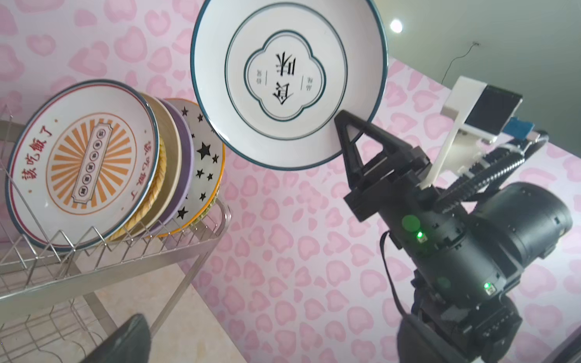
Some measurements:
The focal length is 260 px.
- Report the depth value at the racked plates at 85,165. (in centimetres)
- It's roughly 30.5 cm from the lens.
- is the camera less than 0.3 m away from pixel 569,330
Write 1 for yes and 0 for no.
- 0
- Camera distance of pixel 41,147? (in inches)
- Looks like 12.3 in.
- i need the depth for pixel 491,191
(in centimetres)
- It's roughly 26.3 cm from the lens.
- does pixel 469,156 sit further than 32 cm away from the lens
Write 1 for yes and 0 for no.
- 0
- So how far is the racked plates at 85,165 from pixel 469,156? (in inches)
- Straight line: 16.3 in.
